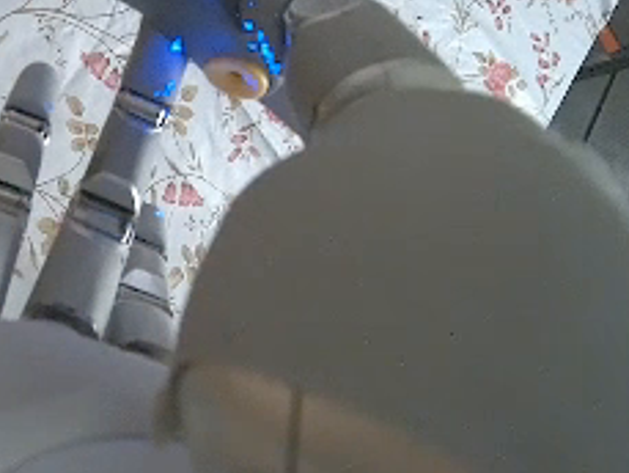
What depth does the camera see point column 506, row 28 at, in centimetres? Round it. Return JSON.
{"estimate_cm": 113}
If I'm looking through this camera, how far away is point column 435, row 9, in centimetres? Round it. Return JSON.
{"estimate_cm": 103}
How much distance lies between point column 196, row 86 and point column 545, row 92, point to point, in centimetres? Round it. Return JSON.
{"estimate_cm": 66}
Using depth, how far is point column 506, row 28 from point column 435, row 9, in centimetres? Round it. Return JSON.
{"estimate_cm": 16}
As seen in the photo, which lies farther from the camera: point column 130, row 20 or point column 545, row 92? Return JSON.
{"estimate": "point column 545, row 92"}
At what distance from the camera does point column 199, row 188 appear, in centimetres? Round it. Return JSON.
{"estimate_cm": 76}
What's the straight distance from point column 103, row 4 over to point column 130, row 20, in centimetres? Round it. Return JSON.
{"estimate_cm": 4}
